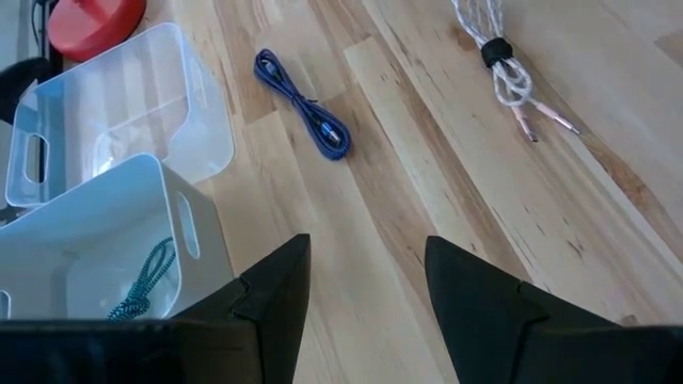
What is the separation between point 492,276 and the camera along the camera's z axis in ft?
0.252

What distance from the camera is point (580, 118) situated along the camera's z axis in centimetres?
27.9

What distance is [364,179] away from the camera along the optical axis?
0.312m

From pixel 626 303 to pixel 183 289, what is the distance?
11.75 inches

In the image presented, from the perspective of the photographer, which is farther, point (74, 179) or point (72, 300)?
point (74, 179)

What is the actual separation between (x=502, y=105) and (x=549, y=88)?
4.1 cm

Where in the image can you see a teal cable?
[144, 281]

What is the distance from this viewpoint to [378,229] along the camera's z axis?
292mm

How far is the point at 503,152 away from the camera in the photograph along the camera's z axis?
0.287 meters

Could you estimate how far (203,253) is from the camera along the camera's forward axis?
0.278 meters

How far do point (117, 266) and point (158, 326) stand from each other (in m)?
0.379

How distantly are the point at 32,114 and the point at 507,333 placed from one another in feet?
1.615

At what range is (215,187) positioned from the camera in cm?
35.3

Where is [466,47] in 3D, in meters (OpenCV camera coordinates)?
(0.118, -0.143, 0.331)

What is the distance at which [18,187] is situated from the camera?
321 millimetres

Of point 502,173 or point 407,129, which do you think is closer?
point 502,173

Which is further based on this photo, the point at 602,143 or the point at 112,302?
the point at 112,302

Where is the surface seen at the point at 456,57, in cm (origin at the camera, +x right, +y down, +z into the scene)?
(10.8, -13.4, 33.1)
